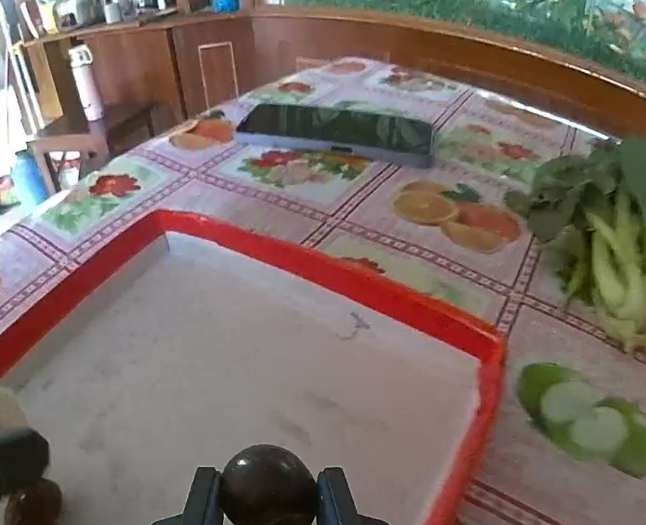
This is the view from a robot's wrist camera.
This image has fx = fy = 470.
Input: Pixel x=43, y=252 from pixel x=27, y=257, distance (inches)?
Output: 0.5 in.
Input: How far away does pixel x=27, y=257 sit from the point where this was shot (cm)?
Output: 25.9 cm.
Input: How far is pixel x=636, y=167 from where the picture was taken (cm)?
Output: 27.1 cm.
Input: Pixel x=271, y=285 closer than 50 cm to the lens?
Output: Yes.
